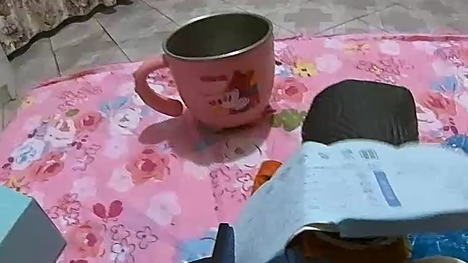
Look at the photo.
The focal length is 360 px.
If you're looking at the pink mug in the image and want to look at the dark ribbed cylinder located at column 361, row 113 next, which way do you shift your gaze, left or right?
right

If the pink mug were perfectly sharp in this shot, would any blur on the pale blue paper receipt come from it being in front of the focus or behind the focus?
in front of the focus

To look directly at the pale blue paper receipt, should a person sharing the camera's viewpoint turn right or left?
right

In the camera image, is it false that the dark ribbed cylinder located at column 361, row 113 isn't on the pink mug's left?
no

Turning the camera which way, left or right, would fail to move the pale blue paper receipt toward the centre of the frame?
left

In a nearest-first ordering of the pale blue paper receipt and the pink mug by distance from the camera, would placing the pink mug second be correct or wrong?
correct

